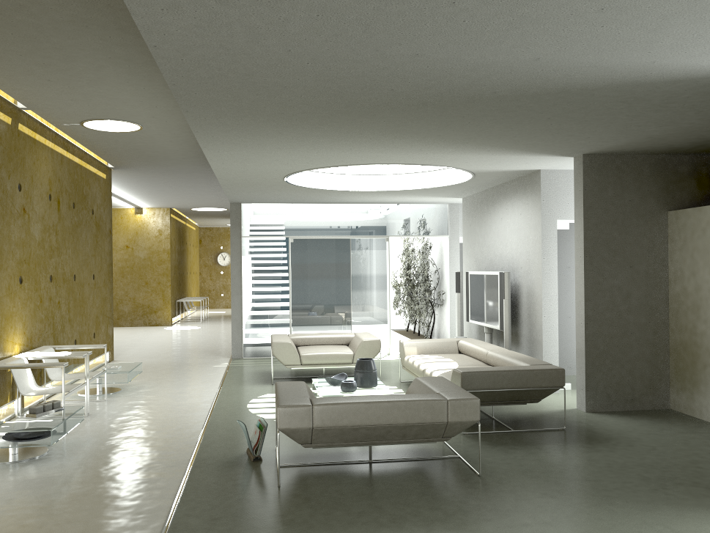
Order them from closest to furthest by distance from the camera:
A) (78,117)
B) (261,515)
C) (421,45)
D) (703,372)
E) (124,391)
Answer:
(421,45) → (261,515) → (703,372) → (78,117) → (124,391)

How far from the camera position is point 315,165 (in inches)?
289

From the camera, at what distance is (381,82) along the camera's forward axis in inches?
162

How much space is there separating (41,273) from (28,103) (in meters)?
2.01

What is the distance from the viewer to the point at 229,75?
3910 millimetres

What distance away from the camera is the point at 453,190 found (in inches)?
387

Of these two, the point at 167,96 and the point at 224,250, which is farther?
the point at 224,250

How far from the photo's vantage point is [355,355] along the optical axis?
8771 millimetres

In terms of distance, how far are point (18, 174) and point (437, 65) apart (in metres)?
5.20

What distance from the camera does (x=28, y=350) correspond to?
7.20 meters

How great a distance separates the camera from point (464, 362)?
7558mm

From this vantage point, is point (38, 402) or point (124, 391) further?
point (124, 391)

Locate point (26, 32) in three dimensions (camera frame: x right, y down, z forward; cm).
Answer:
(-243, -173, 479)

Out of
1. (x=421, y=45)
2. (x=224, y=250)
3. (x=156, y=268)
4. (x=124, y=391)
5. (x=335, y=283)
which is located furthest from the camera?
(x=224, y=250)

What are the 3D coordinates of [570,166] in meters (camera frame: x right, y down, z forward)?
(2.52, -1.17, 7.62)

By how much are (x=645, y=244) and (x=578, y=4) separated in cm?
458

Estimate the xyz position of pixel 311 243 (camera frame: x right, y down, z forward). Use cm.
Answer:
(-77, -40, 1141)

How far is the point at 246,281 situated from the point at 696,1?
9.16m

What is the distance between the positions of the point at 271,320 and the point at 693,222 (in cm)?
698

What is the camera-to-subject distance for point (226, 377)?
9220mm

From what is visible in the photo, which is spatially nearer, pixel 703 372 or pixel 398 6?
pixel 398 6

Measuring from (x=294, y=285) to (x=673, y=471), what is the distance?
748cm

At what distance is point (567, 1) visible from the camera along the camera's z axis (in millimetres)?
2890
